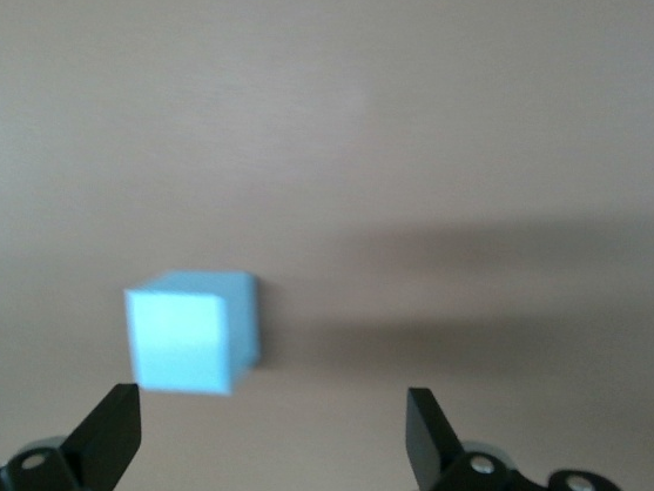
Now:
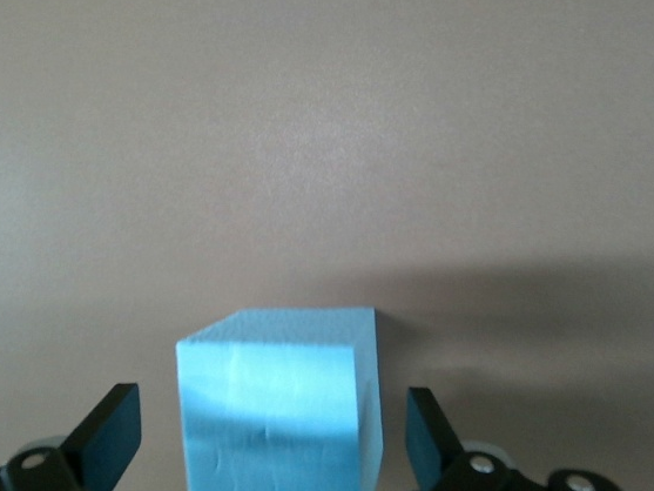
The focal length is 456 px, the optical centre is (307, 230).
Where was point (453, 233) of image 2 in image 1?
[291, 228]
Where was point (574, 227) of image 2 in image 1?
[356, 228]
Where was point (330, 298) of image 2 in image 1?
[220, 264]
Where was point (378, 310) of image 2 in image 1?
[247, 272]
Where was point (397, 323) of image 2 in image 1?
[258, 280]
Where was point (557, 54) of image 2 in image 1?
[350, 127]
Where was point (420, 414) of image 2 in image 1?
on the gripper
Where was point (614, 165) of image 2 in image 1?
[378, 194]
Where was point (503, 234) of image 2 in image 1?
[318, 230]
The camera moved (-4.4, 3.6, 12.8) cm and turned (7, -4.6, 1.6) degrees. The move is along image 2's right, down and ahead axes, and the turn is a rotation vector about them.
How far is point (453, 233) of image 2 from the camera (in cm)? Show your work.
Match in image 1: (291, 228)
Lens distortion: small
Without the rotation = (291, 228) rotated by (-7, 4.6, -1.6) degrees = (328, 284)
Shift in x = 328 − 453 = -125 px
Pixels from centre = 328 − 307 = 21 px
Depth = (focal length × move right − pixels from centre × move ahead) ÷ shift = (456 × (-4.4) − 21 × 12.8) ÷ (-125) = (-2006.4 − 268.8) ÷ (-125) = -2275.2 ÷ (-125) = 18.2 cm
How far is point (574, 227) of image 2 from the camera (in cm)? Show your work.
Match in image 1: (356, 228)
Lens distortion: small
Without the rotation = (356, 228) rotated by (-7, 4.6, -1.6) degrees = (395, 282)
Shift in x = 395 − 574 = -179 px
Pixels from centre = 395 − 307 = 88 px
Depth = (focal length × move right − pixels from centre × move ahead) ÷ shift = (456 × (-4.4) − 88 × 12.8) ÷ (-179) = (-2006.4 − 1126.4) ÷ (-179) = -3132.8 ÷ (-179) = 17.5 cm
